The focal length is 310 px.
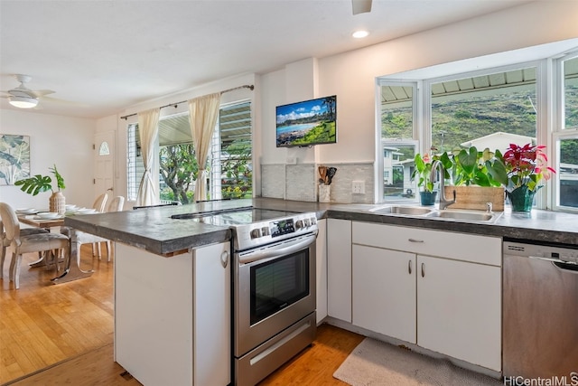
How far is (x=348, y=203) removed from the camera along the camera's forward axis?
111 inches

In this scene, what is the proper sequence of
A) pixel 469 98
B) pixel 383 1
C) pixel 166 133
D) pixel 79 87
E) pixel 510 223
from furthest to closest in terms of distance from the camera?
pixel 166 133, pixel 79 87, pixel 469 98, pixel 383 1, pixel 510 223

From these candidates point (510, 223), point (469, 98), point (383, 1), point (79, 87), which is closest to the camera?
point (510, 223)

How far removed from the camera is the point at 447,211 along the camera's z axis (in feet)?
7.44

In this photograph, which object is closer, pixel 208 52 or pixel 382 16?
pixel 382 16

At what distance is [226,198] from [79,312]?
72.1 inches

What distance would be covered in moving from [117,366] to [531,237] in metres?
2.45

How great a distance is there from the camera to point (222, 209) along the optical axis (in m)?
2.40

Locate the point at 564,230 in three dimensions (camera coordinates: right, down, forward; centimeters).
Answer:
(133, 18, 151)

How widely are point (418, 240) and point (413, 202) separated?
0.95 m

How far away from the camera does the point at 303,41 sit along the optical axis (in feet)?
8.57

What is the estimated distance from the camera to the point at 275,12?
2154 millimetres

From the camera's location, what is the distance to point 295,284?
2.01 m

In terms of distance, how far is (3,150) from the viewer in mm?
5234

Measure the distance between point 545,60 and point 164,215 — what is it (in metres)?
2.89

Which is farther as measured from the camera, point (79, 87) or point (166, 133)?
point (166, 133)

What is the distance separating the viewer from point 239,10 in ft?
6.97

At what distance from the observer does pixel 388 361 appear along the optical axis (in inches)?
77.4

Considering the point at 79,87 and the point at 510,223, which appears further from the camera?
the point at 79,87

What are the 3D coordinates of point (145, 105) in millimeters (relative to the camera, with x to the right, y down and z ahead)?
(-2235, -1368, 4848)

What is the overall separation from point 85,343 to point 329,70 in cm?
298

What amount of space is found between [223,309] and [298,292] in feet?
2.03

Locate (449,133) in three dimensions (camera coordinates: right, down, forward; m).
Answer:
(1.37, -0.51, 2.66)
